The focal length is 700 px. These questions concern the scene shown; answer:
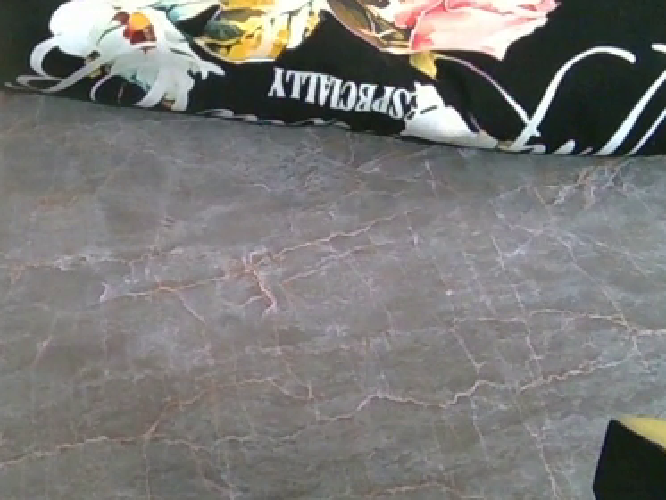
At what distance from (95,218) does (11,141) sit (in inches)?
1.99

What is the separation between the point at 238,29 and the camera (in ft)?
0.69

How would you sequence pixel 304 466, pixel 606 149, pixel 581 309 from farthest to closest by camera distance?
pixel 606 149, pixel 581 309, pixel 304 466

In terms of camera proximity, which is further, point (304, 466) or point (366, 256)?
point (366, 256)

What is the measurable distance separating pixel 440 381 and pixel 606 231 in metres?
0.07

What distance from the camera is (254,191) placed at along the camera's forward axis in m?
0.22

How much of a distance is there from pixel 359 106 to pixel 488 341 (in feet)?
0.26

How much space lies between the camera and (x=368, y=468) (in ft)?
0.57

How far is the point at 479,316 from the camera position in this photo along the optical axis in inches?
7.89

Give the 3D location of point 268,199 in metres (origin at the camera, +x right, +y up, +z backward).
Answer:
(-0.021, 0.016, -0.222)

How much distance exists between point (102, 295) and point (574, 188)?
14.9 cm

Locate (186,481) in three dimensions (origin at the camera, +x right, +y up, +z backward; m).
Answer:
(-0.035, -0.055, -0.168)

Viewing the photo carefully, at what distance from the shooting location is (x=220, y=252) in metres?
0.21

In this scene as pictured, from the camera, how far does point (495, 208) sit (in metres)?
0.22

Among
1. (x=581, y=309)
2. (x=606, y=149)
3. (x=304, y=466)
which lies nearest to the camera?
(x=304, y=466)

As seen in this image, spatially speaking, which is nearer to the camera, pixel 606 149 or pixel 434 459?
pixel 434 459

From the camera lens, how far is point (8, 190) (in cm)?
21.9

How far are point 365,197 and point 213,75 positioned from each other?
0.06 m

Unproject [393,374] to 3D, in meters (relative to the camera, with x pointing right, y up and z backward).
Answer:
(0.015, -0.032, -0.188)

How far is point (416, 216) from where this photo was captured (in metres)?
0.22

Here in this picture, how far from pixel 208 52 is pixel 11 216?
8.2cm

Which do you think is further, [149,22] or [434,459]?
[149,22]

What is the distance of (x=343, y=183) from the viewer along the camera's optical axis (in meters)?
0.23
